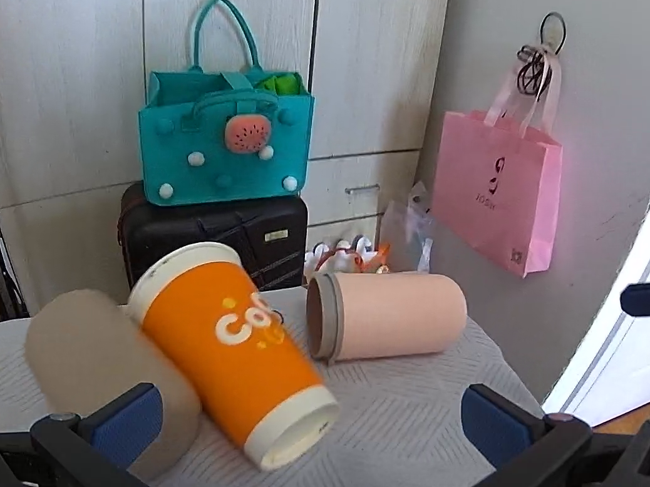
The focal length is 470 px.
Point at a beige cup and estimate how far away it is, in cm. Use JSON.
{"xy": [358, 314], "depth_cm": 31.1}
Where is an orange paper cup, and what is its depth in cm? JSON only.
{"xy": [195, 303], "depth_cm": 27.4}
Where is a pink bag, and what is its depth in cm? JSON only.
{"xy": [497, 168], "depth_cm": 83.9}
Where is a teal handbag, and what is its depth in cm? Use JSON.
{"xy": [219, 136], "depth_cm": 72.1}
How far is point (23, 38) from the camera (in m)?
0.637
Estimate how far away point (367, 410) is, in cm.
30.9
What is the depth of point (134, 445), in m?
0.119
